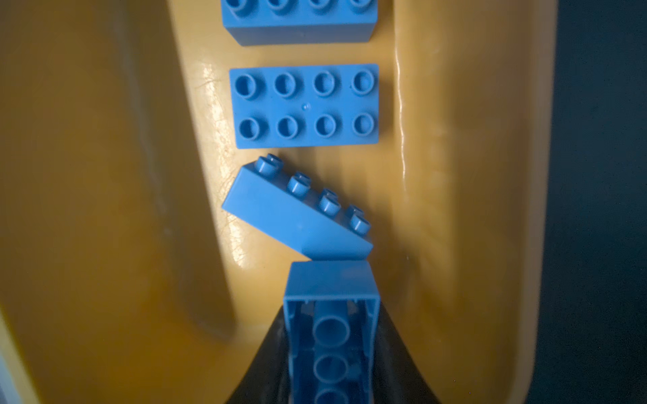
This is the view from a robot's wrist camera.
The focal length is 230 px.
- If this picture were rotated 90 degrees counterclockwise, which of the light-blue brick at (259, 21) or the blue brick at (306, 105) would be further left?
- the light-blue brick
- If you convert top-origin pixel y to y-up coordinates using y' = height - y, which has the larger y', the light-blue brick at (259, 21) or the blue brick at (306, 105)?
- the light-blue brick
